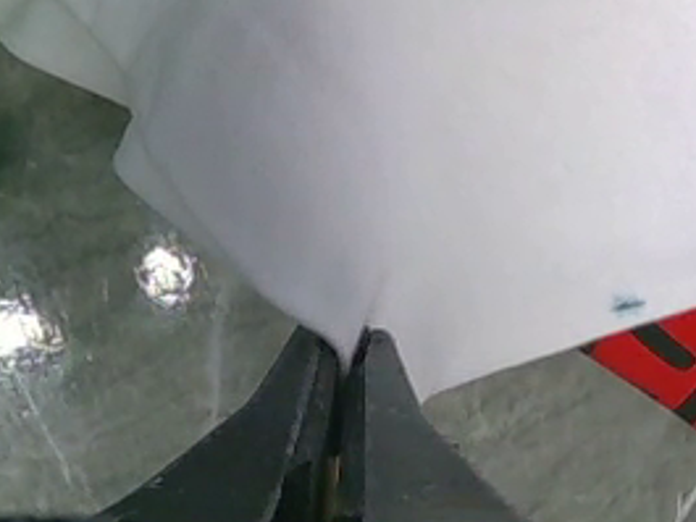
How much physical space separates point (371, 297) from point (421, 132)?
30mm

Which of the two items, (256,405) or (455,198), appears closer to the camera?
(256,405)

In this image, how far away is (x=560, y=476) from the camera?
11.15 inches

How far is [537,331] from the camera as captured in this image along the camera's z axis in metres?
0.184

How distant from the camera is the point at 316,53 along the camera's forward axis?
6.87 inches

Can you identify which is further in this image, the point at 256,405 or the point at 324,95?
the point at 324,95

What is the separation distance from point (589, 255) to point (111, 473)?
0.125m

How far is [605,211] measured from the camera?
0.618 ft

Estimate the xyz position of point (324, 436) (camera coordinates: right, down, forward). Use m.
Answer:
(-0.002, 0.017, 0.103)

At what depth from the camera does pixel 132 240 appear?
22.8cm

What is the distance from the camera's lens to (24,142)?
0.707ft

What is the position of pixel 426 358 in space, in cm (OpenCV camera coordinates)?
(1.4, 1.7, 17.7)

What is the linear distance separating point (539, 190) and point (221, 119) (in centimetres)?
5.8

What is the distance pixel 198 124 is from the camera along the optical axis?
0.586 ft

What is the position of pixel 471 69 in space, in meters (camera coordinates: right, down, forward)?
(0.022, -0.034, 0.180)

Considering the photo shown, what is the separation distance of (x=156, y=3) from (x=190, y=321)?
0.077 meters

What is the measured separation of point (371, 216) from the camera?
0.578 ft

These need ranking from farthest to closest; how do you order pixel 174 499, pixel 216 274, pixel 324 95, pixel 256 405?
pixel 216 274 → pixel 324 95 → pixel 256 405 → pixel 174 499

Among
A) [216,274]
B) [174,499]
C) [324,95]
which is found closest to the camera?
[174,499]

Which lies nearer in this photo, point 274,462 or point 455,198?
point 274,462

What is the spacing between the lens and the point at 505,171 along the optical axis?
18.3cm

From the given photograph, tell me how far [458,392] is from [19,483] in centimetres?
10.8

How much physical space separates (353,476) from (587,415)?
0.200 m
